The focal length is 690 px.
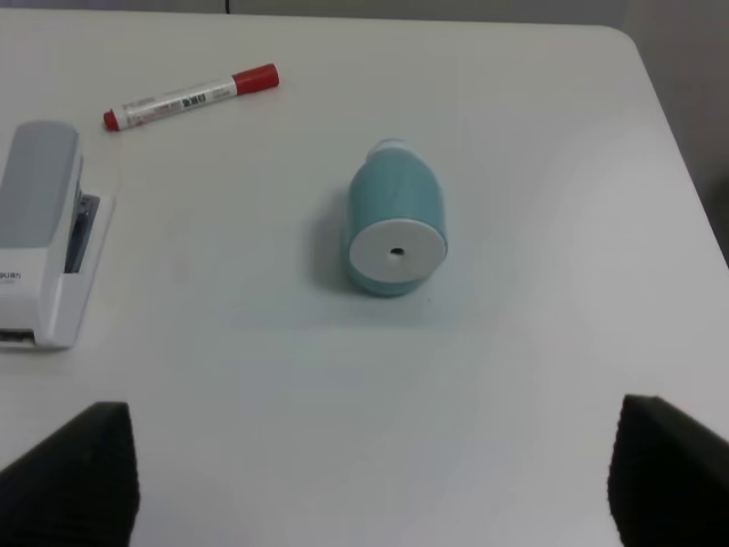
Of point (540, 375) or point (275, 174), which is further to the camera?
point (275, 174)

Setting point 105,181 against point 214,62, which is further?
point 214,62

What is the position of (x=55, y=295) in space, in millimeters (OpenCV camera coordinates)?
(-184, 13, 413)

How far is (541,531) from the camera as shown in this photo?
0.386 meters

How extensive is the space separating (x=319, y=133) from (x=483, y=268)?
18.1 centimetres

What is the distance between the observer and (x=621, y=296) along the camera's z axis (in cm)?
48.8

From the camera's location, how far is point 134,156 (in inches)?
21.23

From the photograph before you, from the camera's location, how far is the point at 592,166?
0.568m

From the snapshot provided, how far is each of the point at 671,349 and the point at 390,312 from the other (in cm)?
18.8

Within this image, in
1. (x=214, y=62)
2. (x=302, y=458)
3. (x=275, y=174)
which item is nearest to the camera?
(x=302, y=458)

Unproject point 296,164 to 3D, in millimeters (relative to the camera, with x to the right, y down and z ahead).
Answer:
(-55, -86, 546)

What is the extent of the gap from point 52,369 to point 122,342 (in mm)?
42

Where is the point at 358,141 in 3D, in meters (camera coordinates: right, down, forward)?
(-0.007, -0.108, 0.567)

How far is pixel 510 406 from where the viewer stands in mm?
431

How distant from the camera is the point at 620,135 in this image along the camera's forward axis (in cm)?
59.5

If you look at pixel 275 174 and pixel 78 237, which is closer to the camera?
pixel 78 237

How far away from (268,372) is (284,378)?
1.1 centimetres

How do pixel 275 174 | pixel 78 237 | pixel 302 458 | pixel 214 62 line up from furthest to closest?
pixel 214 62 > pixel 275 174 > pixel 78 237 > pixel 302 458

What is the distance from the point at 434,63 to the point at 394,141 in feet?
0.711

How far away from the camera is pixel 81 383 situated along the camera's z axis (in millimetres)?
421

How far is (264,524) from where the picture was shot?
377 millimetres

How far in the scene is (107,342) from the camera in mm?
439

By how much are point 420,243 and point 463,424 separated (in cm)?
11.3
